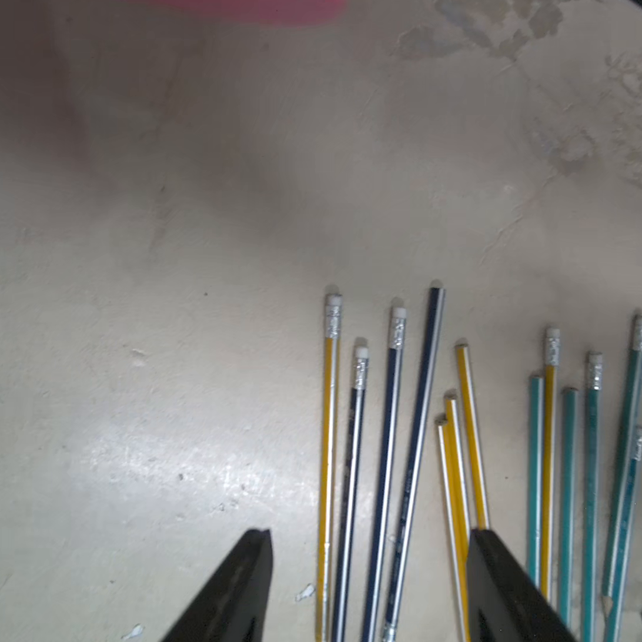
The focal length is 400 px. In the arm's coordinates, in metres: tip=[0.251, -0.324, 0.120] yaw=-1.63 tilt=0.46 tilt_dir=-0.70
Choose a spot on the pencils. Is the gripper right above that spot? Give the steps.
Pencils: pixel (477, 472)
Spot straight below the gripper: (316, 418)
Gap right in the image ≈ 0.084 m
Gap up in the image ≈ -0.033 m
Image right, in the arm's axes = (cos(yaw), sin(yaw)) = (cos(-1.63), sin(-1.63)) = (-0.059, -0.998)
Image up, in the arm's axes = (-sin(yaw), cos(yaw)) = (0.998, -0.059)
Move = gap right × image right + gap up × image up = 0.084 × (-0.059, -0.998) + (-0.033) × (0.998, -0.059) = (-0.038, -0.082) m
Target = tip + move = (0.251, -0.324) + (-0.038, -0.082) = (0.213, -0.406) m
Distance to move = √((-0.038)² + (-0.082)²) = 0.090 m
Lined up (within 0.02 m)? 0.090 ≥ 0.02, so no
